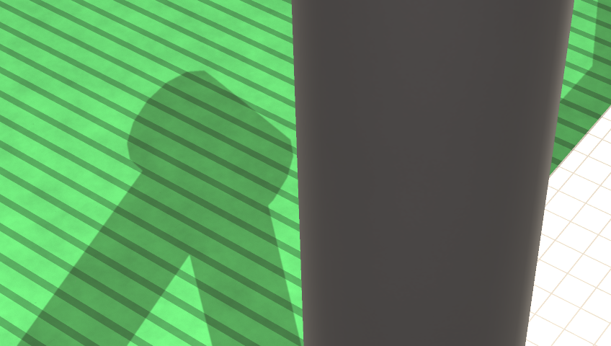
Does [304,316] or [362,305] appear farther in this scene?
[304,316]

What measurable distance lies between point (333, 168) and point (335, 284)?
0.033 metres

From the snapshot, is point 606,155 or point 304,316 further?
point 606,155

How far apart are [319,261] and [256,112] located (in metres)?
1.960

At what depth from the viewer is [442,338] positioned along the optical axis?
283 mm

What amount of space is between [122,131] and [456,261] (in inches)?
77.61

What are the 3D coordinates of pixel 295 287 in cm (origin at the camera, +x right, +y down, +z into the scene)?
(-1.5, 16.2, 197.2)

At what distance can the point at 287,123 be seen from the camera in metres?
2.216

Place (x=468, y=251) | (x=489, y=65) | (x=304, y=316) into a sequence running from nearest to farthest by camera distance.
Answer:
(x=489, y=65)
(x=468, y=251)
(x=304, y=316)

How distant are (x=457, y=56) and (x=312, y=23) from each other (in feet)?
0.087

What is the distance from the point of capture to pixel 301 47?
250 mm

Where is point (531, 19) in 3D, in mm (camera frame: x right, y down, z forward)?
(37, -25, 232)

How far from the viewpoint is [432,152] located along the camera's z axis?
24.6cm

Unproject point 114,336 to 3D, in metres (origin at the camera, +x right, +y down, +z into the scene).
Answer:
(-0.262, 0.223, 1.917)

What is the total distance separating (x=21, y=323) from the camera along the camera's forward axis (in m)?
1.937

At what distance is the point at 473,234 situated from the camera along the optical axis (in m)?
0.263

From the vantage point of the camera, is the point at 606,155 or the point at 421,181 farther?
the point at 606,155

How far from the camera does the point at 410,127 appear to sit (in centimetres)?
24.3

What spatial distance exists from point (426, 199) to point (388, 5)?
44 millimetres

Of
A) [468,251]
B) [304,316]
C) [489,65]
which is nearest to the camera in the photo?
[489,65]

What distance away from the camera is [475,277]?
0.894 ft

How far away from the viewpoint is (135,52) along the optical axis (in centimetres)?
235.1

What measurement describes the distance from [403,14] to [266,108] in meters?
2.020
